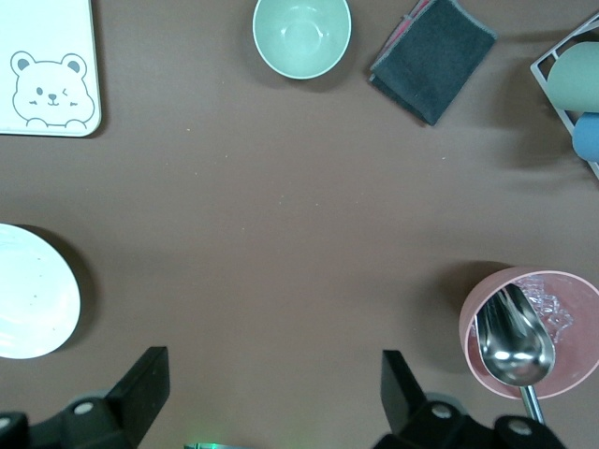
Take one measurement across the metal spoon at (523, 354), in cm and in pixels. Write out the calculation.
Actual span ≈ 9.8 cm
Edge pixels: (492, 375), (550, 338)
Span in the image = √((550 − 492)² + (375 − 338)²) = 69 px
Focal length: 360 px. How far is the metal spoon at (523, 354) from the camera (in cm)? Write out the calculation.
Depth = focal length × actual span ÷ span in the image = 360 × 9.8 ÷ 69 = 51.1 cm
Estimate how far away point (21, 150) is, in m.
0.532
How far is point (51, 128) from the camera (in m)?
0.519
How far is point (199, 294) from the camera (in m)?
0.586
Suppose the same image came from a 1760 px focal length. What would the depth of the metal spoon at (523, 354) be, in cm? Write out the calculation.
Depth = focal length × actual span ÷ span in the image = 1760 × 9.8 ÷ 69 = 250.0 cm
